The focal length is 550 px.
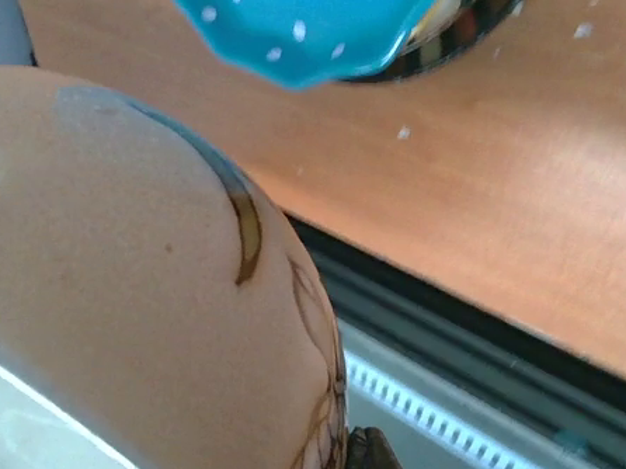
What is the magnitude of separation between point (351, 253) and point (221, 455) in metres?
0.349

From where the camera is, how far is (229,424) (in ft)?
0.205

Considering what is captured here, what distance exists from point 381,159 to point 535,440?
221mm

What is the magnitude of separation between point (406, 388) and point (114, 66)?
1.195 feet

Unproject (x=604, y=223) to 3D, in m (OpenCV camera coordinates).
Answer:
(0.144, -0.005, 0.272)

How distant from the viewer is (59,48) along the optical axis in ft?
1.698

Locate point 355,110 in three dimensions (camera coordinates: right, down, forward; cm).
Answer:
(2.6, -7.4, 33.5)

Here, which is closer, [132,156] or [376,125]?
[132,156]

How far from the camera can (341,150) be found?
0.358m

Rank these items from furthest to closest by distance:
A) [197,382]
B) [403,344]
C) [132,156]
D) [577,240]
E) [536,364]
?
[403,344] → [536,364] → [577,240] → [132,156] → [197,382]

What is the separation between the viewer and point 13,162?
0.071 meters

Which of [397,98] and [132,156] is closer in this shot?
[132,156]

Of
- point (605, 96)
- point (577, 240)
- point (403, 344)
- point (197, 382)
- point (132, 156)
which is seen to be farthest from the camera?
point (403, 344)

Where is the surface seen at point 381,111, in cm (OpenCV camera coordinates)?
(3.9, -7.1, 32.4)

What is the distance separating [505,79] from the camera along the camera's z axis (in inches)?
10.55

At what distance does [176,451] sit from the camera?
0.183 feet

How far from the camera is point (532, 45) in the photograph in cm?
25.3

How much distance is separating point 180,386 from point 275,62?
22.4 cm

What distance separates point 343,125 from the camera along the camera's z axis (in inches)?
13.64

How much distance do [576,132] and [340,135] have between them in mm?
141

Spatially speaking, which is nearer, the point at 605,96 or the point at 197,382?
the point at 197,382

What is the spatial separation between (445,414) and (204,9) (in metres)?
0.330

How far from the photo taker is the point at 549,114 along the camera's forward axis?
0.863 feet
